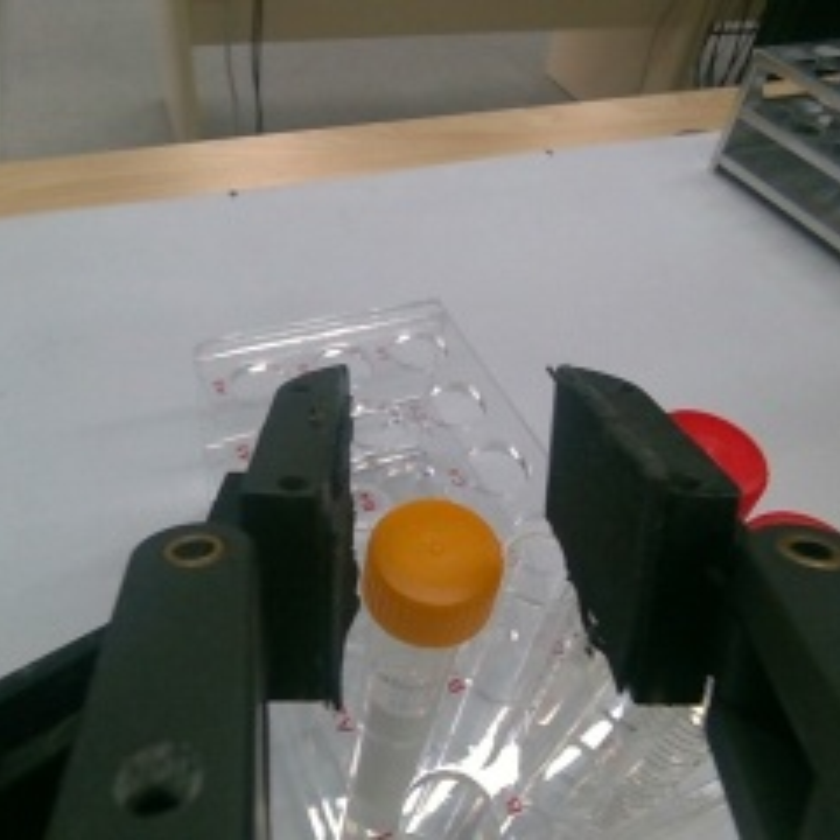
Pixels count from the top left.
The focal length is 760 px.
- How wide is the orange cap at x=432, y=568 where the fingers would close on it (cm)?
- 1.7 cm or so.
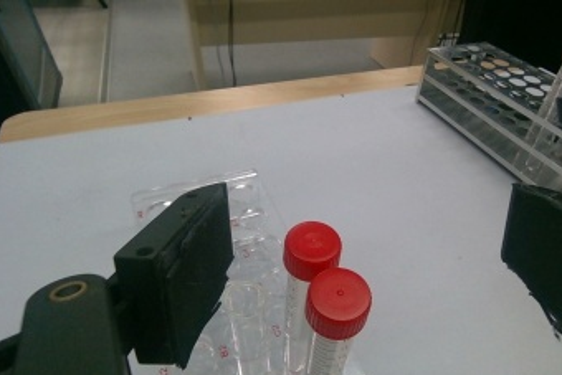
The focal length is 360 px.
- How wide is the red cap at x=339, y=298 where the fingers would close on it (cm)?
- 2.0 cm or so.
